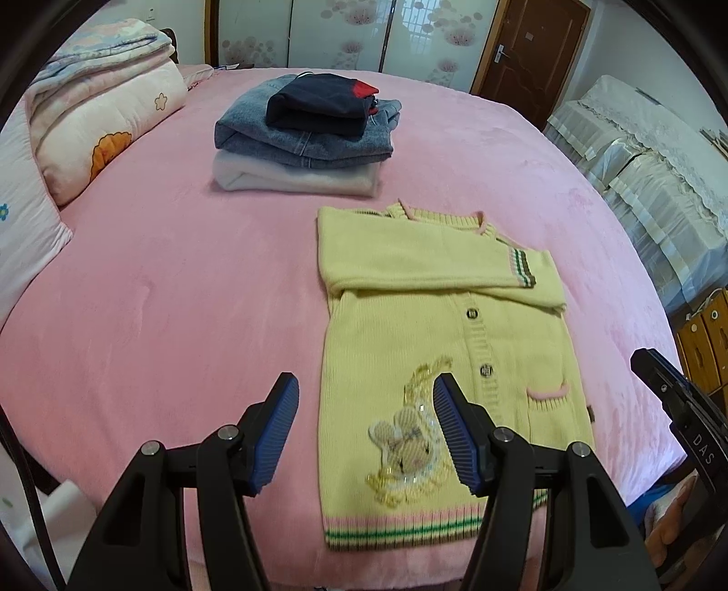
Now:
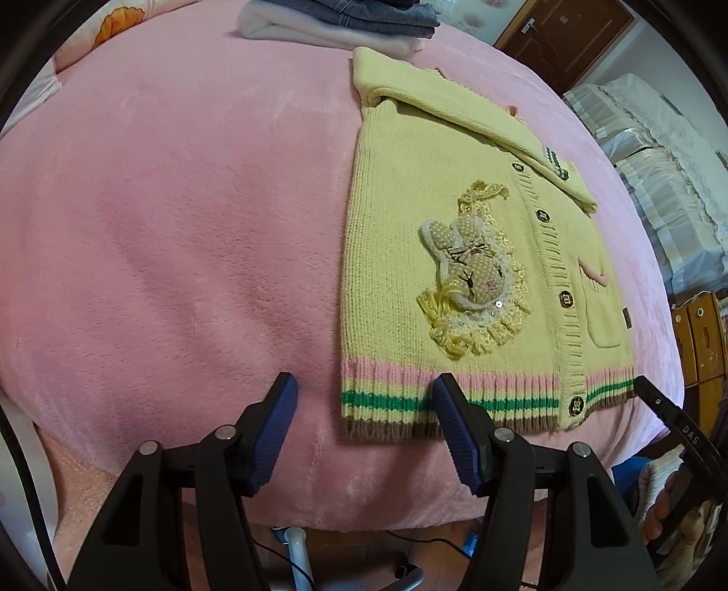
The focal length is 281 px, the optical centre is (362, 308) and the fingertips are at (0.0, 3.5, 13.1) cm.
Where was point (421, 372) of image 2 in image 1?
[370, 519]
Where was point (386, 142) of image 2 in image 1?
[345, 349]
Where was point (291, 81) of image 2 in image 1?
[268, 276]
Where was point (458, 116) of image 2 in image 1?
[413, 281]
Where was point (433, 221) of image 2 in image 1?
[378, 422]
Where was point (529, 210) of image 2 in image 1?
[473, 369]
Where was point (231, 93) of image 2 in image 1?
[222, 317]
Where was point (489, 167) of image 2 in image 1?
[441, 331]
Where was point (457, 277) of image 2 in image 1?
[392, 463]
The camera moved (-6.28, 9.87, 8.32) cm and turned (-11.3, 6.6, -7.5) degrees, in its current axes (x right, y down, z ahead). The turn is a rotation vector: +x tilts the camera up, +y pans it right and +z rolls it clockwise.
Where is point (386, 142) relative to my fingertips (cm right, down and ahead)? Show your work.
In image 1: (345, 349)
Lens distortion: too large to triangulate
Depth by eye: about 16.7 cm
Right of the camera: about 1.6 cm
Down from the camera: about -11.4 cm
From the fingertips = (right, down, depth) - fingertips = (1.6, -11.4, 16.7) - (0.0, 3.5, 13.1) = (1.6, -14.9, 3.6) cm
Would the fingertips close on that exact spot? no
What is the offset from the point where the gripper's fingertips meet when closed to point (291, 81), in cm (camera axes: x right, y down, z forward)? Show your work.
In image 1: (268, 276)
Lens distortion: too large to triangulate
Depth by eye: about 17.9 cm
Right of the camera: about -6.2 cm
Down from the camera: about -19.9 cm
From the fingertips = (right, down, depth) - fingertips = (-6.2, -19.9, 17.9) - (0.0, 3.5, 13.1) = (-6.2, -23.4, 4.8) cm
Would the fingertips close on that exact spot? no
